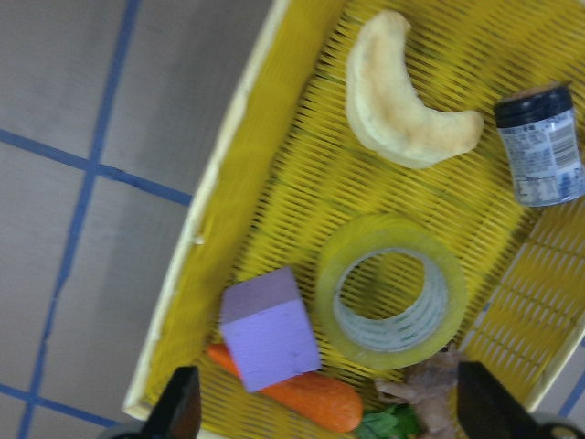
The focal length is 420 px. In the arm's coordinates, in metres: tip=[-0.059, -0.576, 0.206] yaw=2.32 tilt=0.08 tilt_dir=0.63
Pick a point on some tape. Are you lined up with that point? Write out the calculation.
Tape: pixel (400, 340)
Going straight down, the gripper lands at: (312, 246)
Error right in the image ≈ 0.066 m
Error up in the image ≈ -0.067 m
Image right, in the arm's axes = (cos(yaw), sin(yaw)) = (cos(2.32), sin(2.32)) = (-0.681, 0.732)
Image up, in the arm's axes = (-sin(yaw), cos(yaw)) = (-0.732, -0.681)
Move = error right × image right + error up × image up = 0.066 × (-0.681, 0.732) + (-0.067) × (-0.732, -0.681) = (0.004, 0.094) m
Goal = tip + move = (-0.059, -0.576) + (0.004, 0.094) = (-0.055, -0.482) m
Distance to move = √(0.004² + 0.094²) = 0.094 m
Lined up (within 0.02 m)? 0.094 ≥ 0.02, so no
